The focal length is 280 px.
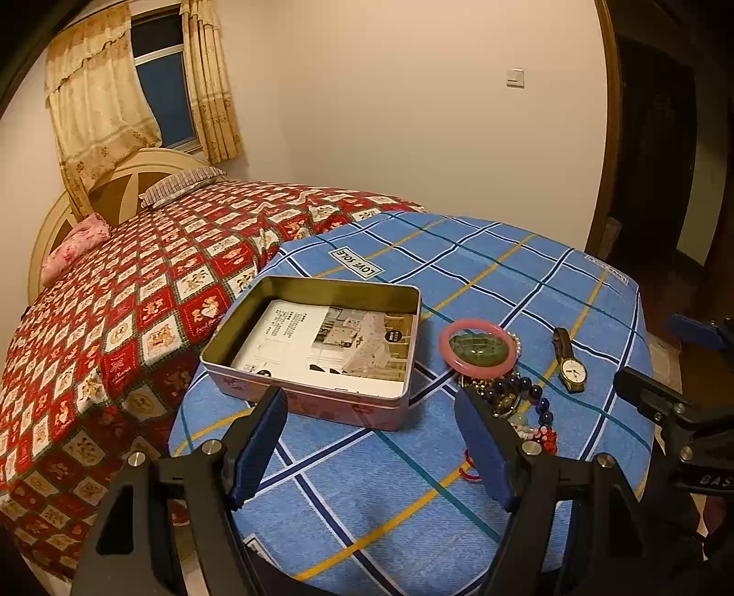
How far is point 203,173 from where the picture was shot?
1528 millimetres

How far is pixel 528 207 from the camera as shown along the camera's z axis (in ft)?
3.752

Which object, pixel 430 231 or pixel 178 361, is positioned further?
pixel 430 231

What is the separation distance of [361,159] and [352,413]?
1.841m

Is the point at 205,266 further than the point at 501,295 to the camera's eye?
Yes

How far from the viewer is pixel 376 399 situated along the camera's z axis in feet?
0.661

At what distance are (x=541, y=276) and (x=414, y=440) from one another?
31.4 cm

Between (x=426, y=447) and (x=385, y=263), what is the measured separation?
0.960 feet

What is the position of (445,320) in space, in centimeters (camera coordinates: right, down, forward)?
(8.9, 0.5, 32.7)

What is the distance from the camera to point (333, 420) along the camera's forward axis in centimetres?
23.2

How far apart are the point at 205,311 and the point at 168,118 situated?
7.225ft

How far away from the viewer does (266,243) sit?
54.0 centimetres

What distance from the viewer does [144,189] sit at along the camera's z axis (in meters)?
1.405

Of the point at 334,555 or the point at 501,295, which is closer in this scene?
the point at 334,555

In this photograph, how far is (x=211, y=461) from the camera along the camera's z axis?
64 mm

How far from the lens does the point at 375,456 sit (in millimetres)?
206

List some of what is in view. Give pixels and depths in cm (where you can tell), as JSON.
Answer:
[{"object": "counter", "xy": [528, 274], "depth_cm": 37.3}, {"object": "bed", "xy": [137, 293], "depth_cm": 47.0}, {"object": "green bracelet", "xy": [477, 344]}, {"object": "printed leaflet", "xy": [331, 341], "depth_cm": 31.1}]

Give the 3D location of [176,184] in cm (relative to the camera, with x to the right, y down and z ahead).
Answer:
(-129.1, -87.8, 140.2)
